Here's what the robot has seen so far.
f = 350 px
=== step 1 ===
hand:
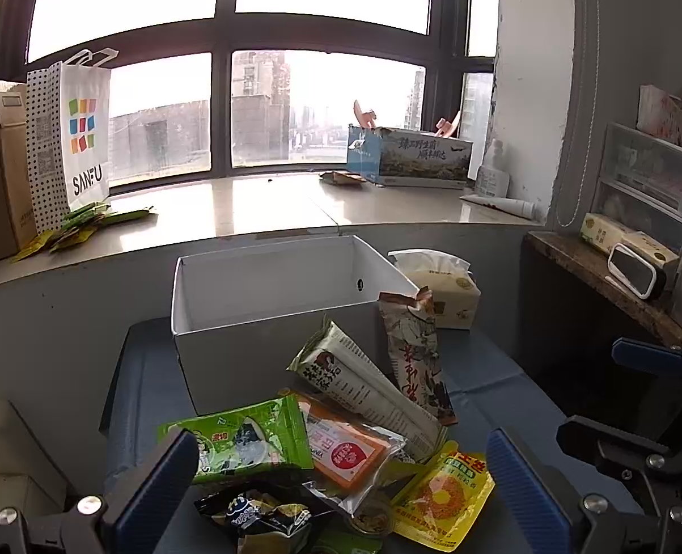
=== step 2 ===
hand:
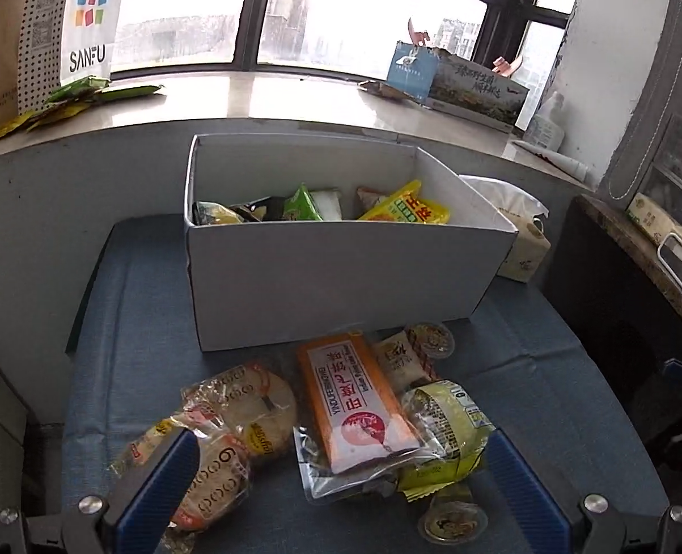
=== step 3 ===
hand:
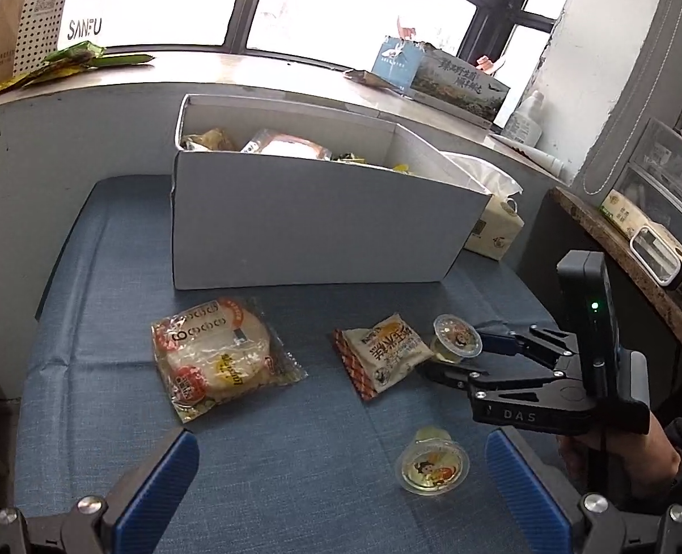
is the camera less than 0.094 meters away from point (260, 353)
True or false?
false

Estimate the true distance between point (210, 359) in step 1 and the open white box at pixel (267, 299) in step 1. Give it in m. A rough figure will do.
approximately 0.23 meters

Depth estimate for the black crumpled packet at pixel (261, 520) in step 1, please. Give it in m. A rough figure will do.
approximately 0.21 meters

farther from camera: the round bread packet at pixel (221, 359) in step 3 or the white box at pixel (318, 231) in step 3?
the white box

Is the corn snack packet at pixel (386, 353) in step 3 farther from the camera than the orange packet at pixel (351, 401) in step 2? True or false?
true

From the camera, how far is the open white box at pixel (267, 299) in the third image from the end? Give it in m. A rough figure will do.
approximately 0.57 meters

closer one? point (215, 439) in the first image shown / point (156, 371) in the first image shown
point (215, 439) in the first image shown

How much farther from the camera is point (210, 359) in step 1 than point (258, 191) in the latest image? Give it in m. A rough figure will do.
0.10 meters

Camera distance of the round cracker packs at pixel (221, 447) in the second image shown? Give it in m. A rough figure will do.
approximately 0.18 meters

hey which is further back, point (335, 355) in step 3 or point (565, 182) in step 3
point (565, 182) in step 3

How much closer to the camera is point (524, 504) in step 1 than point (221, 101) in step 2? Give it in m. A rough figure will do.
0.38 meters

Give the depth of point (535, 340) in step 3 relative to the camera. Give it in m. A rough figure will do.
approximately 0.25 meters

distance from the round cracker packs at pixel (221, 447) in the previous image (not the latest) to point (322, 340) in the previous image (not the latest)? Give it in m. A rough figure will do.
approximately 0.13 meters

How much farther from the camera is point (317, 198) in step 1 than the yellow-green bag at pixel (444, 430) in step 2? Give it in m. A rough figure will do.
0.57 meters

